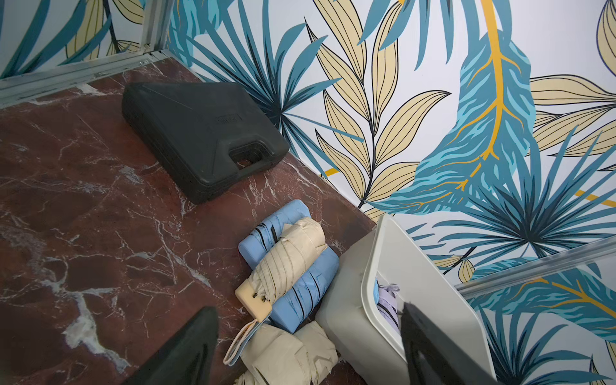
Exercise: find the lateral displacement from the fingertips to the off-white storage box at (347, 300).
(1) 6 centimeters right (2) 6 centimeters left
(1) 6 centimeters right
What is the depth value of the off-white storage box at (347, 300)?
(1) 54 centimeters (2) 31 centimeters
(2) 31 centimeters
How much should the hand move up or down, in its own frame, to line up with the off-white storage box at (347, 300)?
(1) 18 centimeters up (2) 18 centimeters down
(2) 18 centimeters down
